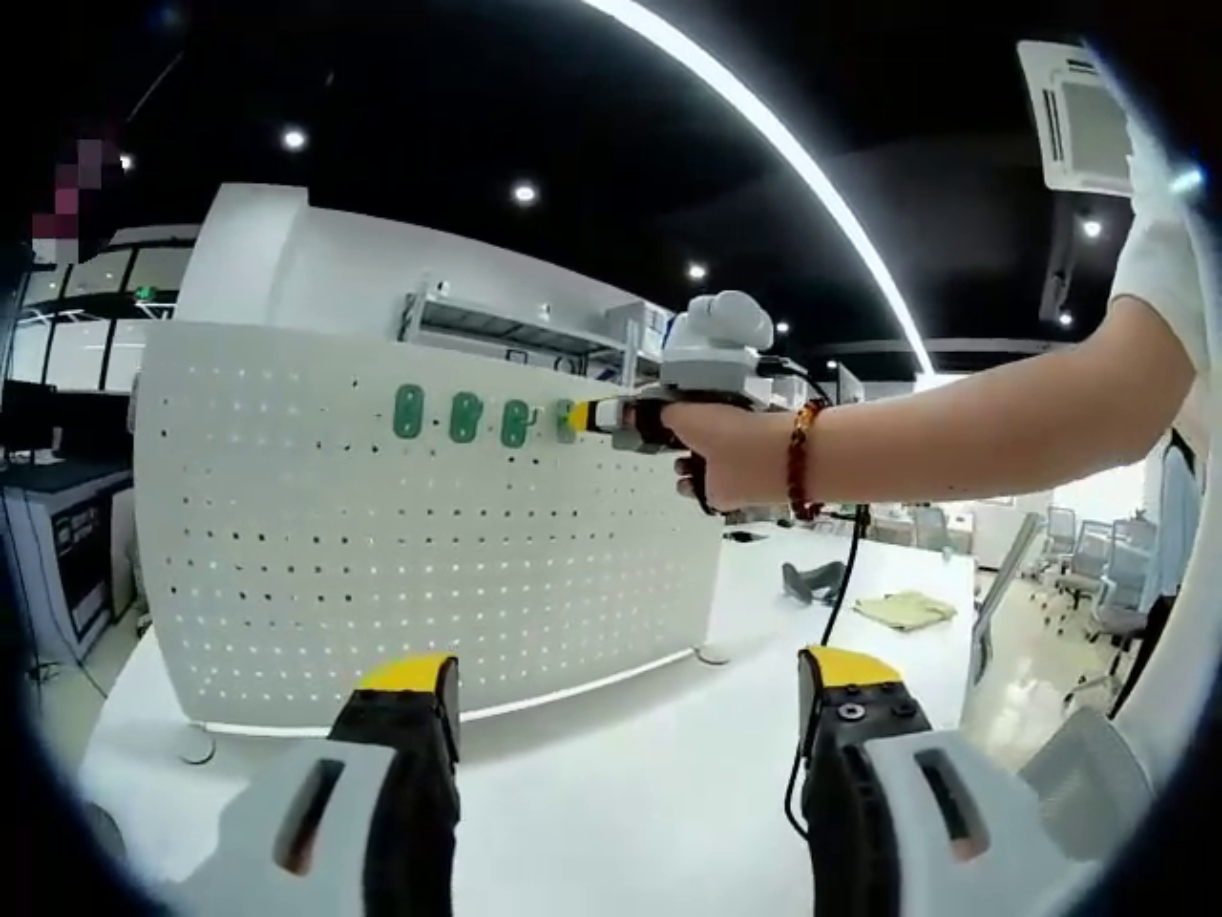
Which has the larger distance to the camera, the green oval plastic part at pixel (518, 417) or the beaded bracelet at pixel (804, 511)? The green oval plastic part is deeper.
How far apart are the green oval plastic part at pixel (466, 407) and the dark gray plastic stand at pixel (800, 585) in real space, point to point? approx 80.5 centimetres
